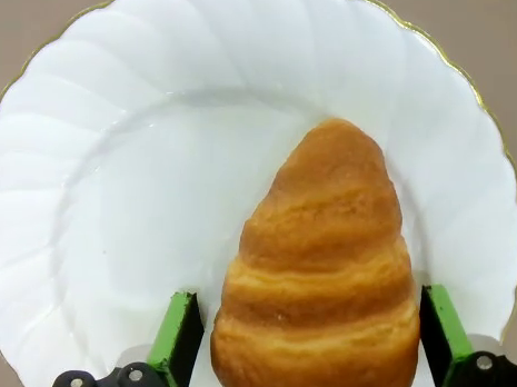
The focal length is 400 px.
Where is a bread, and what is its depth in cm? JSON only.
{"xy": [317, 330], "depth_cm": 10.5}
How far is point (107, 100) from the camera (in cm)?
12.3
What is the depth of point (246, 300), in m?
0.12
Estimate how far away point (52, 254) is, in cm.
13.5
